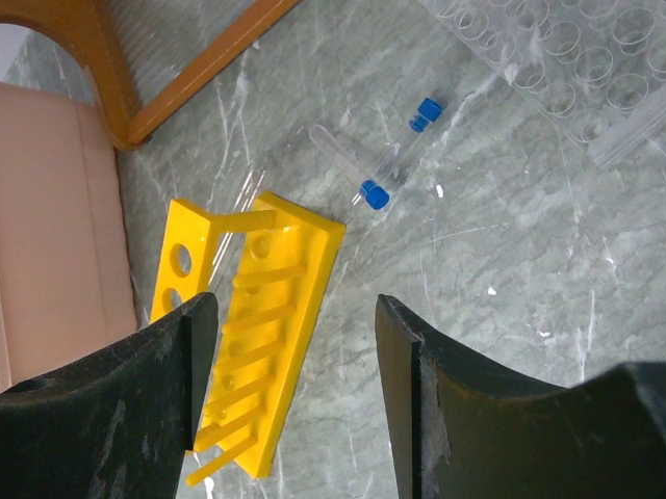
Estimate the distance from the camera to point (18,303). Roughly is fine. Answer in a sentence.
The camera is 0.36 meters from point (18,303).
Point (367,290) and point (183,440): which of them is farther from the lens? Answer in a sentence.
Point (367,290) is further.
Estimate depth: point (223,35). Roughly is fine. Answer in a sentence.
It's about 0.33 meters away.
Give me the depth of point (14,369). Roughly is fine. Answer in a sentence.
I'd say 0.35 meters.
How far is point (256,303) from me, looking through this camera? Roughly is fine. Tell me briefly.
Roughly 0.36 meters.
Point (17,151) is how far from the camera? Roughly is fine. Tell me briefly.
Approximately 0.37 meters.
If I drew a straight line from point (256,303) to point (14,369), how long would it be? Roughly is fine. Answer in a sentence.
My estimate is 0.21 meters.
